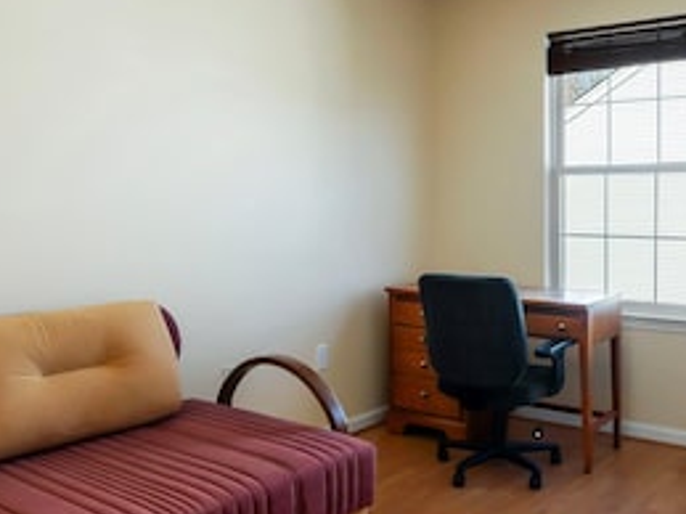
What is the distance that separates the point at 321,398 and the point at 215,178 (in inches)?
47.2

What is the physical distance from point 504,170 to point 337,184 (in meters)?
0.98

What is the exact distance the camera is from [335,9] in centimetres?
409

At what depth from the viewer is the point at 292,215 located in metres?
3.93

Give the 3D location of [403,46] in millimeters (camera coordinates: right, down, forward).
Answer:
(361, -1208, 4489)

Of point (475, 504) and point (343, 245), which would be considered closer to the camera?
point (475, 504)

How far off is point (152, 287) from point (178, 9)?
3.82ft

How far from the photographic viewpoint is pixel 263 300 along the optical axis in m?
3.83

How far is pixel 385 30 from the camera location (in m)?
4.37

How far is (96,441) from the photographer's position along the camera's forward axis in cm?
276

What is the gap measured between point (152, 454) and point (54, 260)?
899mm

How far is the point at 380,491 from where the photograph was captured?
3.48 m

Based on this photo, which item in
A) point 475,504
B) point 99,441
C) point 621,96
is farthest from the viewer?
point 621,96

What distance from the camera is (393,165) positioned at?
14.6ft

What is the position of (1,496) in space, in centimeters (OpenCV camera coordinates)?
(-88, 62, 231)

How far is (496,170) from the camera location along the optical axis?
4452 mm

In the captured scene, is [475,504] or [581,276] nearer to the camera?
[475,504]

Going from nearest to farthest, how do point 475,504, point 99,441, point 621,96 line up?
point 99,441, point 475,504, point 621,96

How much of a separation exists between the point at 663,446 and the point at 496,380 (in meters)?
1.13

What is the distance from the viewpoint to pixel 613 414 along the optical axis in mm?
3895

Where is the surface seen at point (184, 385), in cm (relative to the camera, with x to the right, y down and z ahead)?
(-64, 53, 355)

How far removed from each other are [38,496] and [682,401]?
114 inches

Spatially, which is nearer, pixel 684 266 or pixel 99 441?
pixel 99 441
